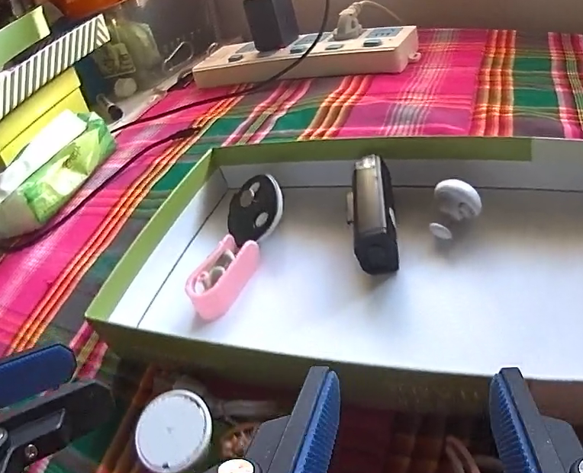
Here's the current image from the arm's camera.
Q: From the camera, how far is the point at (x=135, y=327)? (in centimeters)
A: Approximately 20.0 centimeters.
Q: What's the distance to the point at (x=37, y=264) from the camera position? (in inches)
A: Approximately 13.8 inches.
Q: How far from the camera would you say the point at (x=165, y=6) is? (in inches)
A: Approximately 23.2 inches.
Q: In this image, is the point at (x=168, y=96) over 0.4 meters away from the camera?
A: Yes.
